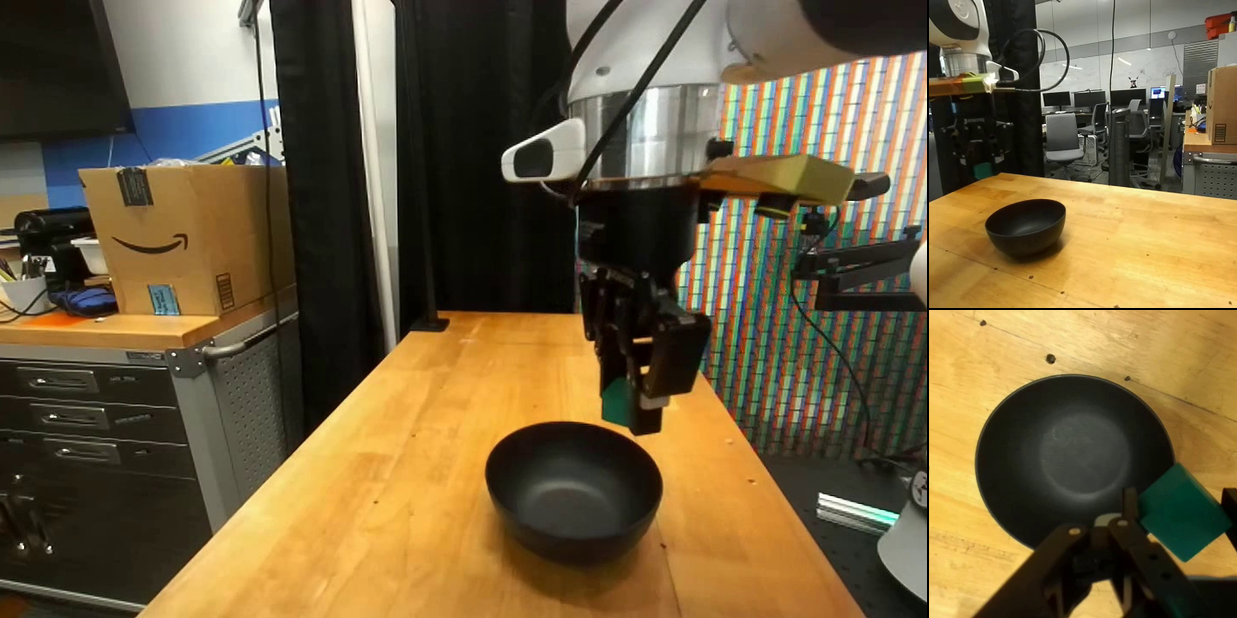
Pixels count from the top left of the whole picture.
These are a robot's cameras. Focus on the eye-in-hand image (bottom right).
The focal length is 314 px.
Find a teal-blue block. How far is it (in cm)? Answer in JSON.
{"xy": [1185, 513], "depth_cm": 14.7}
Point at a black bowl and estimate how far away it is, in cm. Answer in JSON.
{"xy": [1083, 451], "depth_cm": 32.5}
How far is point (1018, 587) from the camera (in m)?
0.088
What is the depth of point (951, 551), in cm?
37.3
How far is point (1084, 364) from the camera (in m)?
0.307
